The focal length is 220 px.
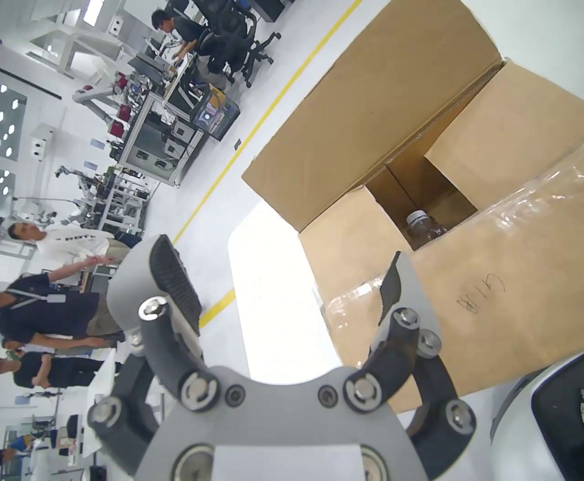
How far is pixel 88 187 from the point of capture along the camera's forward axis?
4265 mm

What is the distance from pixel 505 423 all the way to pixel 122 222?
17.403ft

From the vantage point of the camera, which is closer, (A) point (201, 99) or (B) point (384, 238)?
(B) point (384, 238)

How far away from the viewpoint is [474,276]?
17.5 cm

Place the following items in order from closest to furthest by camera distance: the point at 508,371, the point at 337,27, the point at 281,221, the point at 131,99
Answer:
the point at 508,371, the point at 281,221, the point at 337,27, the point at 131,99

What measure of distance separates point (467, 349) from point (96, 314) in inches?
84.58

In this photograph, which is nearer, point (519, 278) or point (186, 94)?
point (519, 278)

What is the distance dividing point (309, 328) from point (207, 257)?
6.218ft

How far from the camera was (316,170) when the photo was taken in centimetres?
28.8

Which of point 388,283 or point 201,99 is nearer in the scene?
point 388,283

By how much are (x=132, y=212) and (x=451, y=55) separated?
537.0 centimetres

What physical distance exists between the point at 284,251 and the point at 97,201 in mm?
5055

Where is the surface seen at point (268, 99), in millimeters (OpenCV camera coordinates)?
(-154, -1443, 2172)

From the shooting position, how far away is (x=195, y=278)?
2.243m

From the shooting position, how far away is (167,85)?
102.52 inches

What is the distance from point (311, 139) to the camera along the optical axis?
270mm

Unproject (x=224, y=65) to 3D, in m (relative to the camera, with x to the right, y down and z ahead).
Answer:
(-0.783, -2.303, 2.739)

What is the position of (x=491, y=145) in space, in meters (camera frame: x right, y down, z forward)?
(0.191, -0.089, 0.187)

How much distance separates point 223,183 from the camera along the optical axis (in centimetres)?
236.4

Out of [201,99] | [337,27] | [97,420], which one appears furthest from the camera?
[201,99]

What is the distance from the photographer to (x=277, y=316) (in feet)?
1.769

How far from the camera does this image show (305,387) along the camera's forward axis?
0.202ft

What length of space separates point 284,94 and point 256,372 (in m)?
2.259
